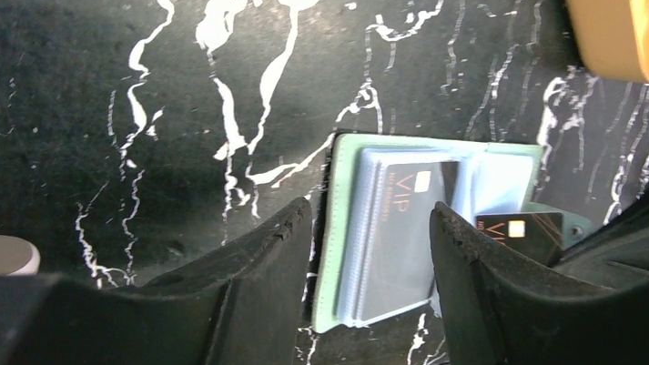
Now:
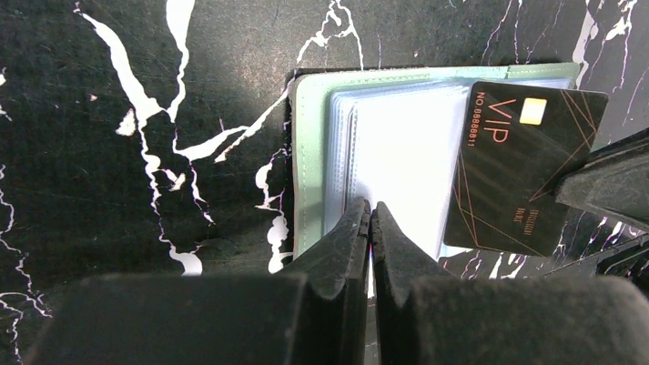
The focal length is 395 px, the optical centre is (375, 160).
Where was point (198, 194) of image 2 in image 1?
[256, 211]
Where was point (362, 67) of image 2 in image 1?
[381, 131]
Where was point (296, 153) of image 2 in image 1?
[332, 189]
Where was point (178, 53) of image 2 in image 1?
[263, 108]
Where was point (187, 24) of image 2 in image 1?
[272, 90]
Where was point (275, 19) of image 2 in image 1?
[326, 92]
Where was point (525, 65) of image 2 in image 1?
[500, 142]
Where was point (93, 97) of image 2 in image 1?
[206, 131]
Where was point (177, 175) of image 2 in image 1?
[245, 194]
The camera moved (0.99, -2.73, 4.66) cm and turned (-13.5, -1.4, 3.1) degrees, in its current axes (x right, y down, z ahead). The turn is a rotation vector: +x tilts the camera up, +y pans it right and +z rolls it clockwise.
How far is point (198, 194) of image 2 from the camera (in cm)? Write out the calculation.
Same point in image 1: (256, 211)
Lens distortion: small
With the camera's turn undone = (256, 211) rotated by (13.5, 1.4, -3.1) degrees = (267, 124)
Shift in y = 124 - 194 = -70 px
Pixels from centre = 124 - 160 = -36 px
Depth = (focal length * move down - pixels from centre * move ahead) / shift = (395 * (-2.73) - (-36) * 4.66) / (-70) = (-1078.35 - (-167.76)) / (-70) = -910.59 / (-70) = 13.0 cm
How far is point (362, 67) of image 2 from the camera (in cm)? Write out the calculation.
Same point in image 1: (381, 131)
Lens distortion: small
With the camera's turn undone = (381, 131) rotated by (13.5, 1.4, -3.1) degrees = (387, 33)
Shift in y = 33 - 67 = -34 px
Pixels from centre = 33 - 160 = -127 px
Depth = (focal length * move down - pixels from centre * move ahead) / shift = (395 * (-2.73) - (-127) * 4.66) / (-34) = (-1078.35 - (-591.82)) / (-34) = -486.53 / (-34) = 14.3 cm
